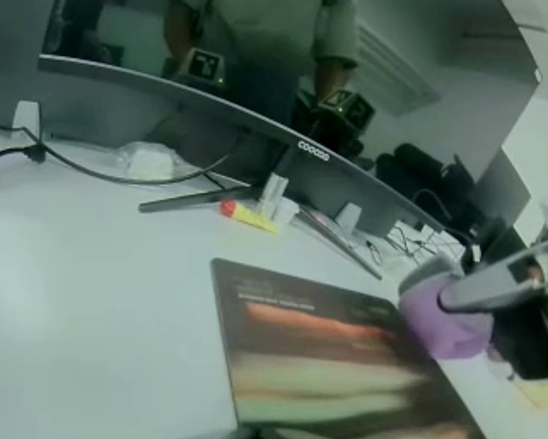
point (480, 311) range from camera = 0.174 m.
further back: point (304, 357) or point (113, 347) = Point (304, 357).
nearest to cam (point (449, 390)|point (222, 123)) = Point (449, 390).
camera range to point (343, 105) = 0.311 m.
